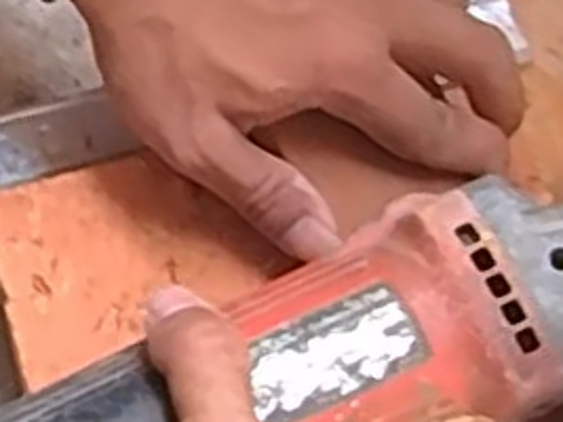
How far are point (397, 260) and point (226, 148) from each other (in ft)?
0.24

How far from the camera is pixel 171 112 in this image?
39.1 cm

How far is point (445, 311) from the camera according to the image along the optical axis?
13.52 inches

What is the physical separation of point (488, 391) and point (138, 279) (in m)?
0.13

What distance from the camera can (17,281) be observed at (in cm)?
41.5

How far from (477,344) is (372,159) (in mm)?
100

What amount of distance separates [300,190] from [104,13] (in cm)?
8.5

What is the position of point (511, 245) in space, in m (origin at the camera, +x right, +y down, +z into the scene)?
(0.061, 0.010, 0.351)

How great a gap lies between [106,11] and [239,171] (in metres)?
0.07

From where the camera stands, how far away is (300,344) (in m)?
0.34

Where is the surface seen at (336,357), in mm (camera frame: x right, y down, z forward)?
(14, 39, 337)

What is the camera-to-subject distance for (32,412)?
332mm

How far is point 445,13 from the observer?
0.41 metres

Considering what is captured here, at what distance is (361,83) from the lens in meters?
0.39

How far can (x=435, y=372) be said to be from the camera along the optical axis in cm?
33.9

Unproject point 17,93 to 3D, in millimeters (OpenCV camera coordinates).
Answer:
(-102, -46, 488)

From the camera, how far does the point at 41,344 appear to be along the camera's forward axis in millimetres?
407
